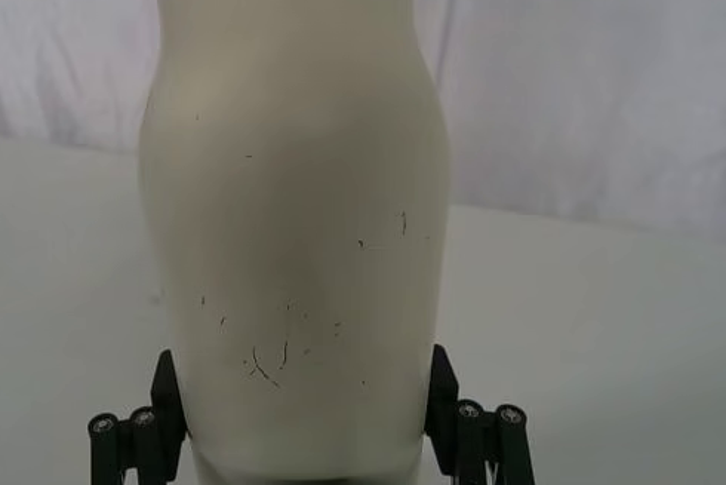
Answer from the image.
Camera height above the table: 9.2 inches
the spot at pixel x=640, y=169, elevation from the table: 0.9 inches
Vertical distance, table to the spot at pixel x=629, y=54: 4.2 inches
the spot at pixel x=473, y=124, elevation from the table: 1.8 inches
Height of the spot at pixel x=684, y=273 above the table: 0.0 inches
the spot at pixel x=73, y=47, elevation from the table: 3.5 inches
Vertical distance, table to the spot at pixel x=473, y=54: 4.0 inches
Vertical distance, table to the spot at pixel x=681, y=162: 1.2 inches
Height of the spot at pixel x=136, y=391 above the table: 0.0 inches
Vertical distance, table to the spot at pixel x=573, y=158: 1.0 inches
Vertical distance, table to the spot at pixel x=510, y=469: 4.8 inches
